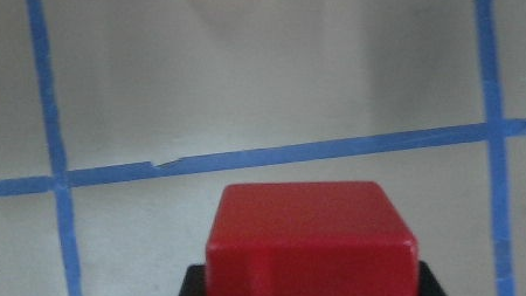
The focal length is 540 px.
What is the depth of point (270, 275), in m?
0.13
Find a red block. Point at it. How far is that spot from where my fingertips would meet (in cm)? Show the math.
Where the fingertips would meet: at (306, 295), depth: about 16.0 cm
Red block: at (313, 262), depth: about 12.8 cm
Ahead = object depth - fingertip depth = 12.8 - 16.0 = -3.2 cm
Right of the fingertips: about 0.0 cm
Down from the fingertips: about -2.0 cm
Straight-line distance = sqrt(ahead^2 + right^2 + down^2) = sqrt((-3.2)^2 + 0.0^2 + (-2.0)^2) = 3.8 cm
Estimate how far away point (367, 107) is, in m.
0.30
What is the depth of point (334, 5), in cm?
29.3
